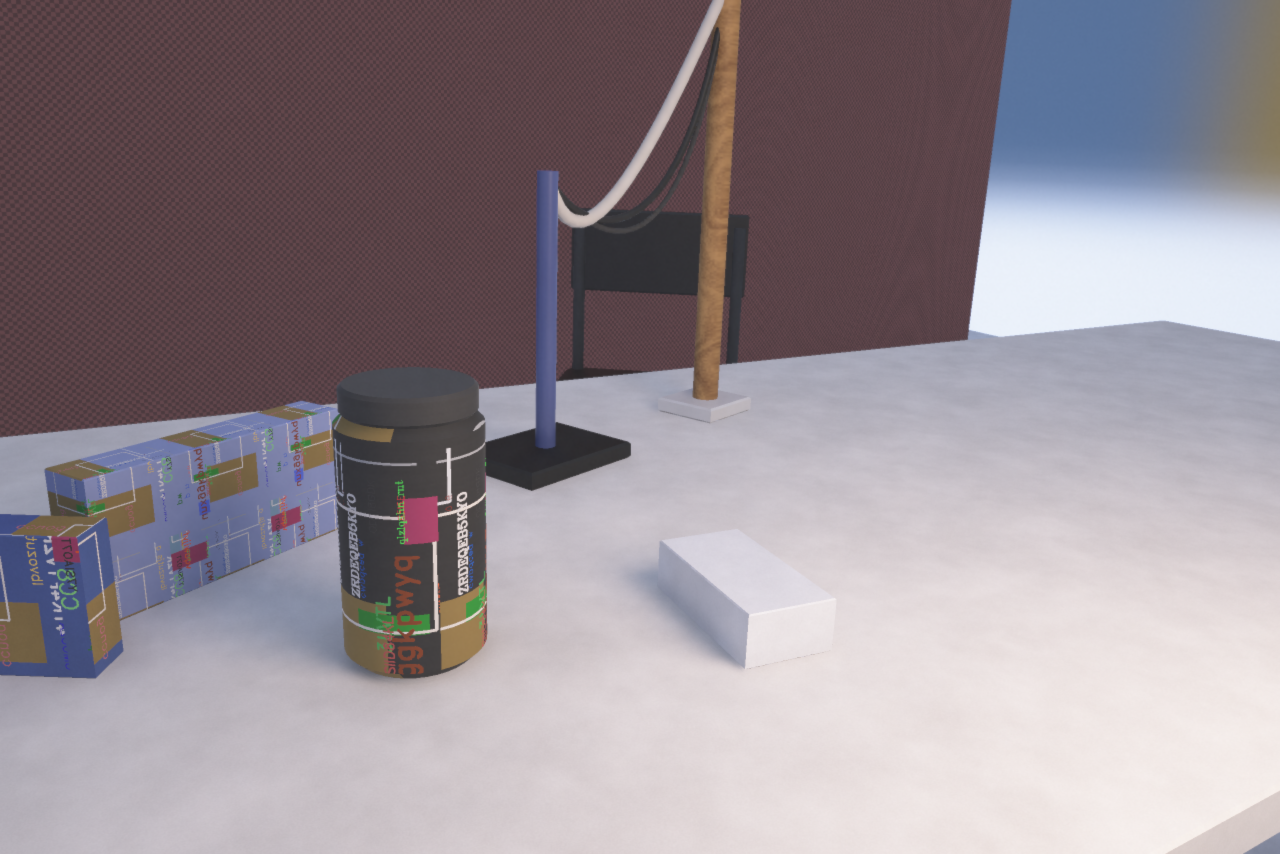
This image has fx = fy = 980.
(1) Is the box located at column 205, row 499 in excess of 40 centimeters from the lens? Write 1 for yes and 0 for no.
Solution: 1
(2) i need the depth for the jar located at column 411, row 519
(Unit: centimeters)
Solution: 47.2
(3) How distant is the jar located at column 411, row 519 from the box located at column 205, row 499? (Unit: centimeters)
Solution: 18.6
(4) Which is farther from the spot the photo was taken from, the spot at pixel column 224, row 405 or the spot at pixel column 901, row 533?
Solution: spot at pixel column 224, row 405
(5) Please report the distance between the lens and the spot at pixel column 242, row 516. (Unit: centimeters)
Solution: 61.1
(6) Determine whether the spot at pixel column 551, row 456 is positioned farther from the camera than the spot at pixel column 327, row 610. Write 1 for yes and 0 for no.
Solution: 1
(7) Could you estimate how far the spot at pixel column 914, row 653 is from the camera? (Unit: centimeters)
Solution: 54.6
